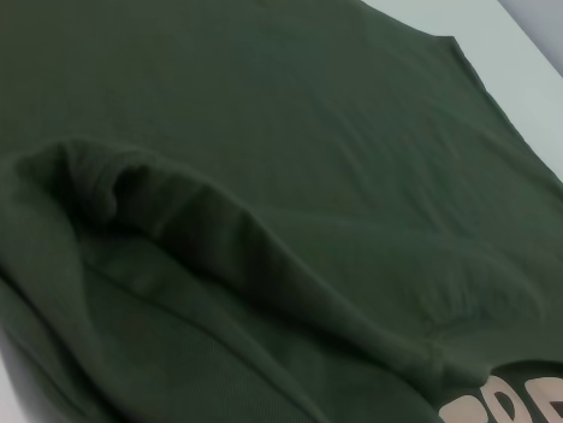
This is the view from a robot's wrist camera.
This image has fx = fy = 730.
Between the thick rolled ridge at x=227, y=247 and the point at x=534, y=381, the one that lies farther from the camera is the point at x=534, y=381.
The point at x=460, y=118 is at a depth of five hundred seventy millimetres.
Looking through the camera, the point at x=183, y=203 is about two hundred fifty-four millimetres away.
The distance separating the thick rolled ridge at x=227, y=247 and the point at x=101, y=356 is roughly seventy-one millimetres.
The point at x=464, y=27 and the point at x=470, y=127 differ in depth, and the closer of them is the point at x=470, y=127.
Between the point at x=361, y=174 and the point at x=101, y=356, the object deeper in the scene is the point at x=361, y=174.
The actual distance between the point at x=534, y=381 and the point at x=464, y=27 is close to five hundred twenty-two millimetres.
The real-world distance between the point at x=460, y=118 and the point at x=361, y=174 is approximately one hundred ninety-eight millimetres.
